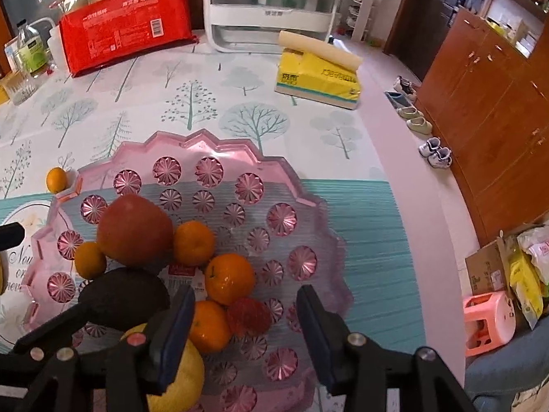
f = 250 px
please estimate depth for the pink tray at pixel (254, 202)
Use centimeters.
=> 23.2 centimeters
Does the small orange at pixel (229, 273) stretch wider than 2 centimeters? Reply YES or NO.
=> YES
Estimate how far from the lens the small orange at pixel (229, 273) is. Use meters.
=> 0.196 meters
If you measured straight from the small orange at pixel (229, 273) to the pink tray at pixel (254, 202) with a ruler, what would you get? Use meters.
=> 0.072 meters
